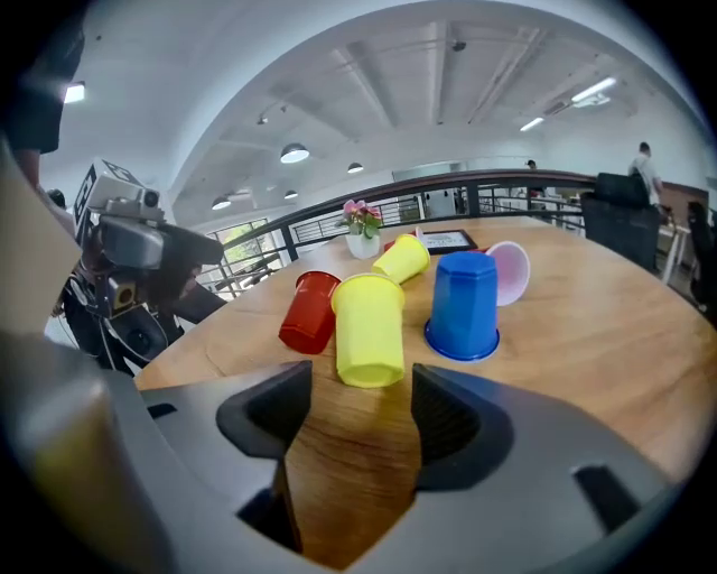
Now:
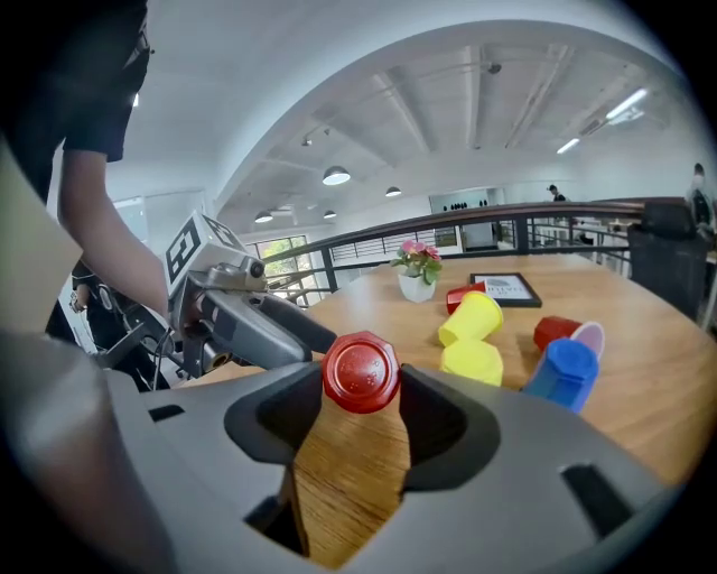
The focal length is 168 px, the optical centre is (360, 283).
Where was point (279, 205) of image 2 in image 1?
[237, 189]
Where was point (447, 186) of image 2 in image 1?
[410, 162]
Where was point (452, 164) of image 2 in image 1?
[414, 139]
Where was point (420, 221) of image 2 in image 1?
[376, 191]
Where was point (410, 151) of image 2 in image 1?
[372, 127]
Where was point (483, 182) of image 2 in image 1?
[445, 157]
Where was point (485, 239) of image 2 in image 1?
[448, 213]
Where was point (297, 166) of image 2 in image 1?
[253, 146]
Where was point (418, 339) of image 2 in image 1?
hidden
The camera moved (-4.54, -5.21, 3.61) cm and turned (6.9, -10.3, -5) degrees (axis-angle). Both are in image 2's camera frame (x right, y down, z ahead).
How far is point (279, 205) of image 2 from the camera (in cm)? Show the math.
In image 1: (237, 189)
Lens distortion: too large to triangulate
Depth by eye ≈ 487.9 cm
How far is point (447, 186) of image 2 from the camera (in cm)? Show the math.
In image 1: (410, 162)
Lens distortion: too large to triangulate
Depth by eye ≈ 465.5 cm
